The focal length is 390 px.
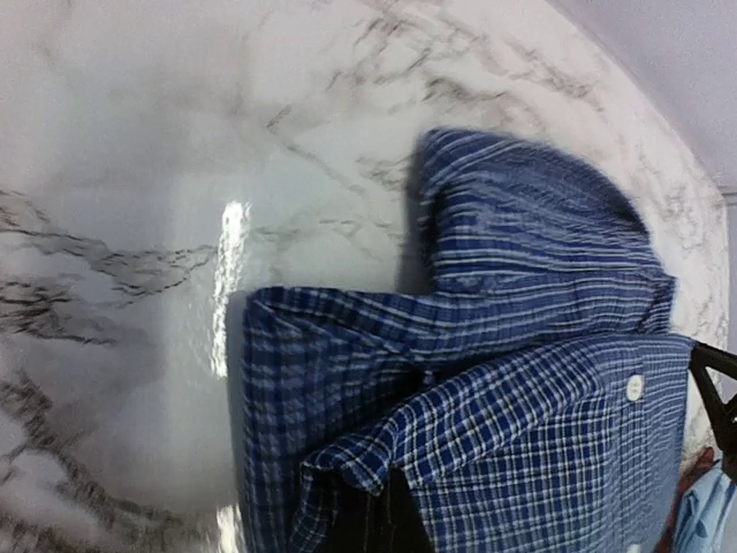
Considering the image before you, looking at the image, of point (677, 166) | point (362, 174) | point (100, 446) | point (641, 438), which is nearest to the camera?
point (100, 446)

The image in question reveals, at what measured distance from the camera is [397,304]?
0.12m

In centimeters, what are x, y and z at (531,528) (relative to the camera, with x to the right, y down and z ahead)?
(5.9, 9.2, 11.9)

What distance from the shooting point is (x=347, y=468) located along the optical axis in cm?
8.4

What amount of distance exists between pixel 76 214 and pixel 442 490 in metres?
0.13

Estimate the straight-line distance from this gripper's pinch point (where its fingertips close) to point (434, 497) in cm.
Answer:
2.6

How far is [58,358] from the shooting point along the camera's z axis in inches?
3.10

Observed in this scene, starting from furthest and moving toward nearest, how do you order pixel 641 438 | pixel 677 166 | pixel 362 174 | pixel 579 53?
pixel 677 166, pixel 579 53, pixel 641 438, pixel 362 174

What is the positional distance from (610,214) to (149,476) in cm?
24.1

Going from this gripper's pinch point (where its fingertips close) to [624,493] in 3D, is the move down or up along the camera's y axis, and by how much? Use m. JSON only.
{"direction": "down", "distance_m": 0.051}

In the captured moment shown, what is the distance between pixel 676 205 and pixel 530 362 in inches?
12.41

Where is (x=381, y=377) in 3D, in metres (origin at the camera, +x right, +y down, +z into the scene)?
(0.002, 0.027, 0.111)

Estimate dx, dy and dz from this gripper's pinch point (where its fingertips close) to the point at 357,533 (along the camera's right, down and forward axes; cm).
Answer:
(-0.4, -0.6, -3.0)

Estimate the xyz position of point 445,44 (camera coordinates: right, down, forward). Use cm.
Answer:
(3.0, -10.4, 14.5)

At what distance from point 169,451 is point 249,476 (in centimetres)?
2.5

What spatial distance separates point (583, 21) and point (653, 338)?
0.762 ft

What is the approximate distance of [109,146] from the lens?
86 millimetres

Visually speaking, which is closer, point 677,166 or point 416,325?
point 416,325

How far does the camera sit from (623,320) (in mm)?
178

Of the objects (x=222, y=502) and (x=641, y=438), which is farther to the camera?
(x=641, y=438)

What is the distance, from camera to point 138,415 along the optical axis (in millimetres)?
90

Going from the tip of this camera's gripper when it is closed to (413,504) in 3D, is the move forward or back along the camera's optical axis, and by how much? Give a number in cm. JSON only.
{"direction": "back", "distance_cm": 2.0}

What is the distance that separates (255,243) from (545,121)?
16.1cm

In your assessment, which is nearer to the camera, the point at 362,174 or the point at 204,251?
the point at 204,251

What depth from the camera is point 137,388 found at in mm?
90

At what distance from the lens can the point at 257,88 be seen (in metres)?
0.11

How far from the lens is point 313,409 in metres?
0.10
